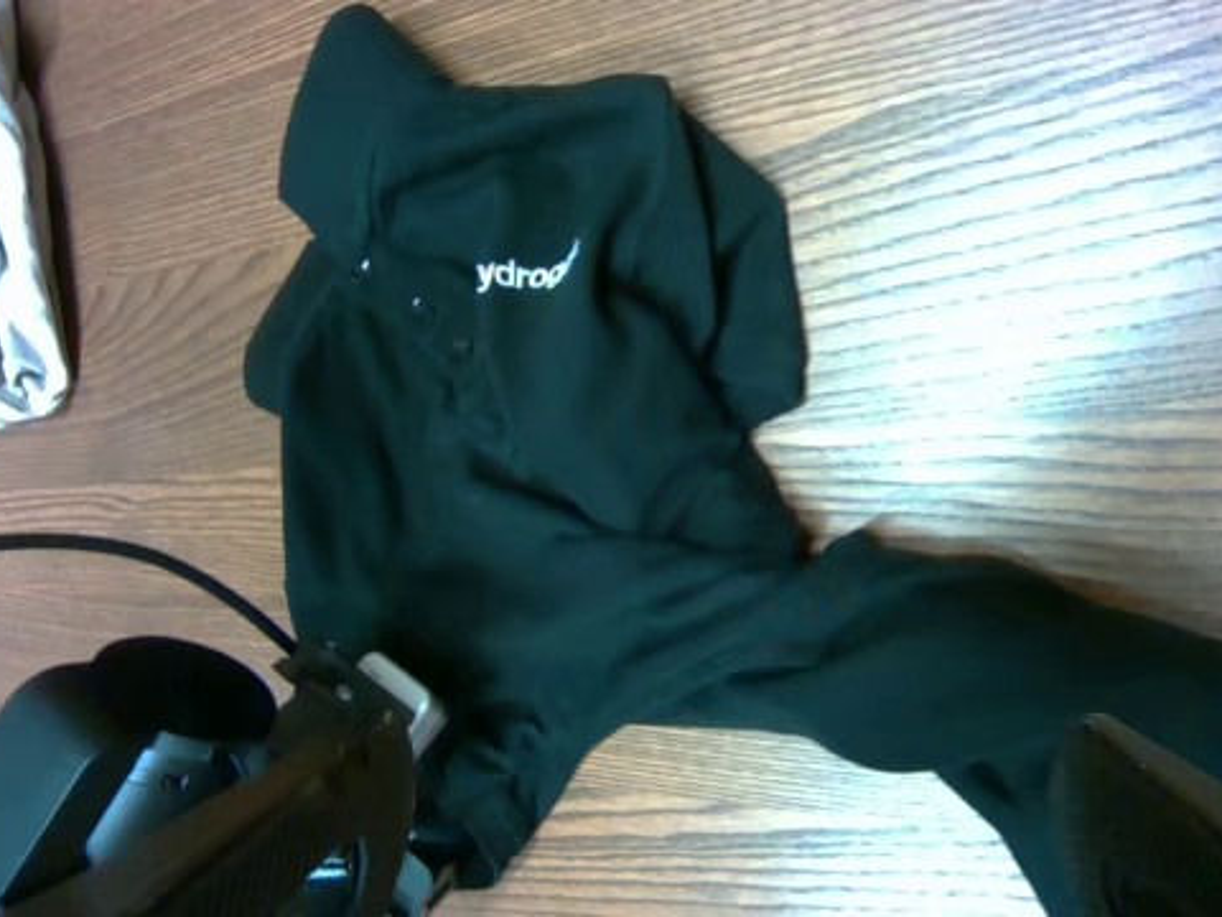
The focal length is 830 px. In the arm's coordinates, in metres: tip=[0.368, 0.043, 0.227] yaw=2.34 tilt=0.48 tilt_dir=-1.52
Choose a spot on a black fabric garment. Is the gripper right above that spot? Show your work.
Black fabric garment: at (543, 533)
Going straight down, the gripper lands at: (963, 480)
Error right in the image ≈ -0.183 m
Error up in the image ≈ -0.034 m
Image right, in the arm's axes = (cos(yaw), sin(yaw)) = (cos(2.34), sin(2.34)) = (-0.696, 0.718)
Image up, in the arm's axes = (-sin(yaw), cos(yaw)) = (-0.718, -0.696)
Move = error right * image right + error up * image up = -0.183 * (-0.696, 0.718) + (-0.034) * (-0.718, -0.696) = (0.152, -0.108) m
Goal = tip + move = (0.368, 0.043) + (0.152, -0.108) = (0.520, -0.065) m
Distance to move = sqrt(0.152^2 + (-0.108)^2) = 0.186 m
Lined up (within 0.02 m)? 0.186 >= 0.02, so no
